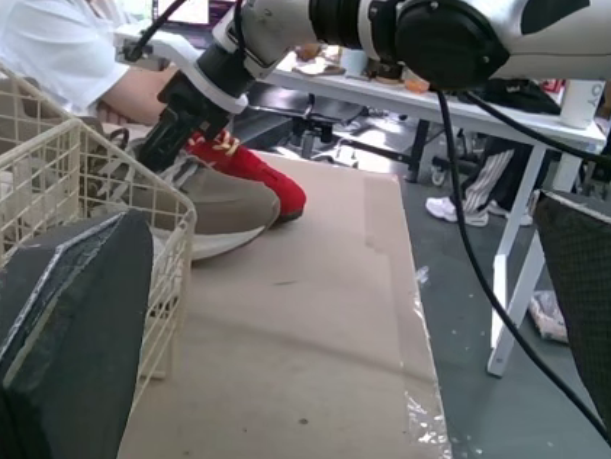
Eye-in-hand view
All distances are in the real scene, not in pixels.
dist the point at x=315, y=230 to the point at x=206, y=311: 16.7 centimetres
the point at x=206, y=297 depth value: 42.4 centimetres
the point at x=182, y=321 distance to camera: 37.3 centimetres
depth at the point at x=315, y=230: 54.5 centimetres
Euclidean distance the point at x=131, y=115 to the point at x=182, y=321: 66.4 centimetres
the point at x=206, y=311 depth from viewpoint: 40.9 centimetres
